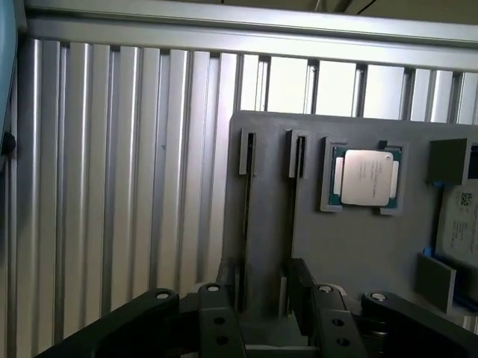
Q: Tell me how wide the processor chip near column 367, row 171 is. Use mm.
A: Something like 38 mm.
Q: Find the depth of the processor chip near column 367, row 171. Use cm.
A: Approximately 22.3 cm.
